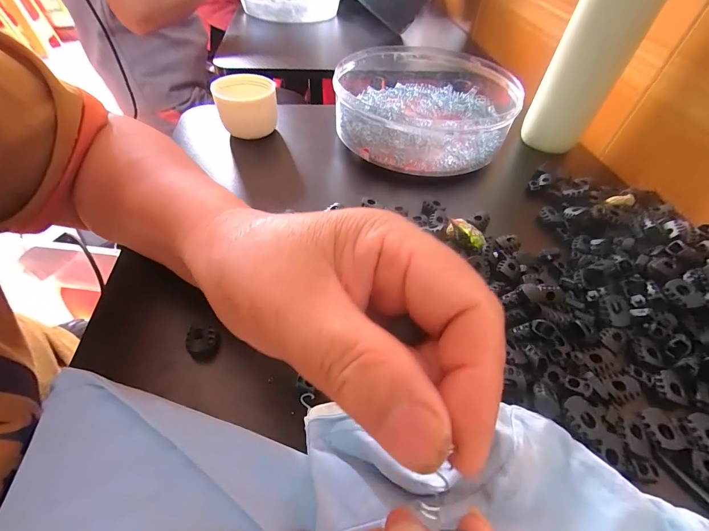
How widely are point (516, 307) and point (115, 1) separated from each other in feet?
2.62

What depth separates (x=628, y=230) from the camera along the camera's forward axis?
0.852ft

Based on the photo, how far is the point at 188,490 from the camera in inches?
6.16

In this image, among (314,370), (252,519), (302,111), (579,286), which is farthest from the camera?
(302,111)

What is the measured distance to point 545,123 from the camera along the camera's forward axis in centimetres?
39.6

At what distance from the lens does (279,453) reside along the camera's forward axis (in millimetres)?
169

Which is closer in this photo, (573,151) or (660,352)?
(660,352)

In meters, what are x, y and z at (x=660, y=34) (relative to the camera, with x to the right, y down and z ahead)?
(0.274, -0.207, 0.290)

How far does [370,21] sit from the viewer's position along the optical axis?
2.002ft

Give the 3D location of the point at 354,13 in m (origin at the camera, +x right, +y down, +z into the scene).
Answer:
(-0.001, -0.481, 0.618)

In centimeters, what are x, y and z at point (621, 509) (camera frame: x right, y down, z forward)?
(12.3, 11.2, 14.9)

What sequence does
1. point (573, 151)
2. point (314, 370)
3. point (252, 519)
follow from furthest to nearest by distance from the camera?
point (573, 151)
point (252, 519)
point (314, 370)

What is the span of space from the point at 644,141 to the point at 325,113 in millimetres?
368

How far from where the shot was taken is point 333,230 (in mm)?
104

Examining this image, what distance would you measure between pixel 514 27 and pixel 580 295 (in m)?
0.53

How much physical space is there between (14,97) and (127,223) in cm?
8.3

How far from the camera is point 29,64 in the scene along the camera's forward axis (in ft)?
0.63

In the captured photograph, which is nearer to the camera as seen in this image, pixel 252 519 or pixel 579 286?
pixel 252 519

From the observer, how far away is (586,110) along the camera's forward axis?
15.61 inches

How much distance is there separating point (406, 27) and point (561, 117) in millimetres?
346

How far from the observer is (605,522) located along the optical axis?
0.490 feet

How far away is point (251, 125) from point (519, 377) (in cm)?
34.1

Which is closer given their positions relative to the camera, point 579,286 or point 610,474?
point 610,474
